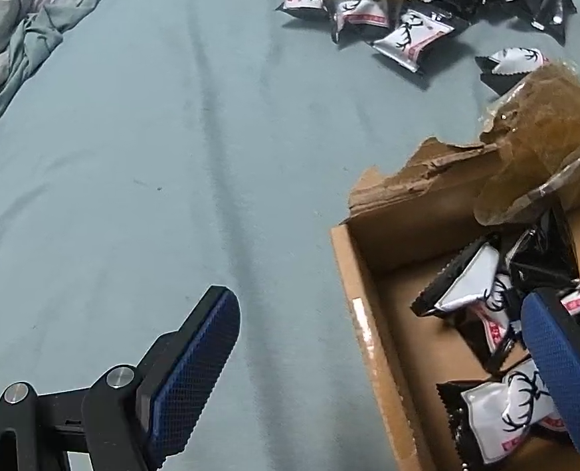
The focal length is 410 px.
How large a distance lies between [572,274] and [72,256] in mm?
346

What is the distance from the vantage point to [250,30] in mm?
353

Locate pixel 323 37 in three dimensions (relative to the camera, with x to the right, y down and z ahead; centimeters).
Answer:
(2.3, -16.7, 31.9)

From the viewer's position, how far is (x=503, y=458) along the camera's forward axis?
0.494 ft

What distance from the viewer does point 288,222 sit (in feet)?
0.839

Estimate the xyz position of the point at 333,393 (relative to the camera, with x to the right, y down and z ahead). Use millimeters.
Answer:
(19, 84, 207)

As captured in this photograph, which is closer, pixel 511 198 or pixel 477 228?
pixel 511 198

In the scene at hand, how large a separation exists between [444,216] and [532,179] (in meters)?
0.042

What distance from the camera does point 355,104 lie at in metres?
0.278

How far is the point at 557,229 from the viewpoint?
16.0cm

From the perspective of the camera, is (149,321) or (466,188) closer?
(466,188)

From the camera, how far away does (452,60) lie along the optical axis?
0.269 meters

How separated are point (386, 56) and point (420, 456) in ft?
0.898

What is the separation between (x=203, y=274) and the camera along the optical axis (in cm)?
26.0

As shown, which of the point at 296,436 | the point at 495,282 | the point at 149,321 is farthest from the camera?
the point at 149,321

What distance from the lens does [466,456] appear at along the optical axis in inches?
6.24

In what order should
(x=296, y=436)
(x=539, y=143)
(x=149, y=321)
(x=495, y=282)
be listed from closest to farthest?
(x=539, y=143) < (x=495, y=282) < (x=296, y=436) < (x=149, y=321)

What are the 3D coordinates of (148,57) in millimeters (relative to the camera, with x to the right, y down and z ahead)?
(-159, -180, 391)

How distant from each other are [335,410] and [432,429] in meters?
0.050

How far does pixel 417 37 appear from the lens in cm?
25.5

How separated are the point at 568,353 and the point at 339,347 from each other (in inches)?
5.83

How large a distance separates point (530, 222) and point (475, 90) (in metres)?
0.131
